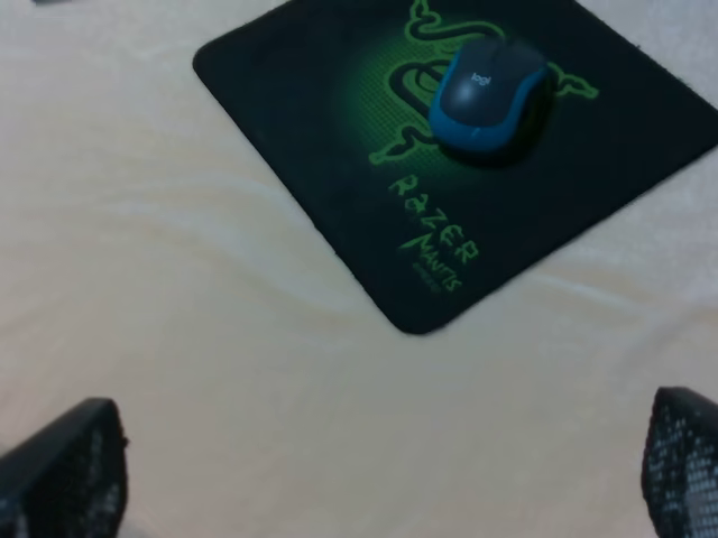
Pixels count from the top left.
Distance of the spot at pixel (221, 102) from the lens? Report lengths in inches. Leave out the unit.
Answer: 18.6
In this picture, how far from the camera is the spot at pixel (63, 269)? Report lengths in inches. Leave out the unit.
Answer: 16.5
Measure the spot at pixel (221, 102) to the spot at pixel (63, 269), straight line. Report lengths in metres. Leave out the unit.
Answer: 0.155
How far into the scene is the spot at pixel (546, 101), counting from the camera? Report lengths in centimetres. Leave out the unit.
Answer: 45.0
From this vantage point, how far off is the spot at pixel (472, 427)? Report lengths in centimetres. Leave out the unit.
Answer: 35.1
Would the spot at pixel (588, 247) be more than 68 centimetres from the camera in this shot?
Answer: nope
